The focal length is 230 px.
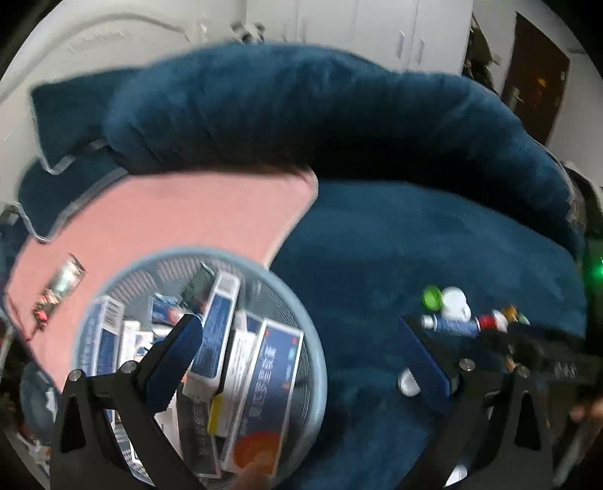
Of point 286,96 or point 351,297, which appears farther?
point 286,96

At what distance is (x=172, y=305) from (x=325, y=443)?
22.8 centimetres

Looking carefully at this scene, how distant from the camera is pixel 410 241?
0.388 m

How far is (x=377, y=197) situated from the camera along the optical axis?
1.555 feet

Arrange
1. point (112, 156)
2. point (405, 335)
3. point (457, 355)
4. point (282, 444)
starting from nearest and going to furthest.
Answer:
point (405, 335)
point (282, 444)
point (457, 355)
point (112, 156)

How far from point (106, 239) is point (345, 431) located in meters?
0.484

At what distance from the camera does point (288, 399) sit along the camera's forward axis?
0.479ft

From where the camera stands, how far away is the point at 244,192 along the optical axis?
17.56 inches

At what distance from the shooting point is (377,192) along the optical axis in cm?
48.8

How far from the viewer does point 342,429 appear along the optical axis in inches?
7.40

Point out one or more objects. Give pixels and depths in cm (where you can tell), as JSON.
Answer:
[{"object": "phone", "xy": [62, 284]}, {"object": "light-blue mesh basket", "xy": [286, 296]}, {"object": "pink blanket", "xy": [181, 211], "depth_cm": 39.3}, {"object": "dark blue blanket", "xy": [415, 256], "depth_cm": 36.3}, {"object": "dark box", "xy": [197, 280], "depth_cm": 22.3}]

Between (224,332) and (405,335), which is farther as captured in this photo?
(224,332)

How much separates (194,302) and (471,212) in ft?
2.065

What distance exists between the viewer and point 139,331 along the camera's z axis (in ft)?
0.575

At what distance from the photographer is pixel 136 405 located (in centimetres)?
4.4

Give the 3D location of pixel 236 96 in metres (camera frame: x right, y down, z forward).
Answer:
(-0.129, -0.311, 0.378)

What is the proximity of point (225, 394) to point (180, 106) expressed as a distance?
0.532 metres

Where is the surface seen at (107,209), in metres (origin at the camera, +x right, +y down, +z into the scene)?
(-0.426, -0.093, 0.372)
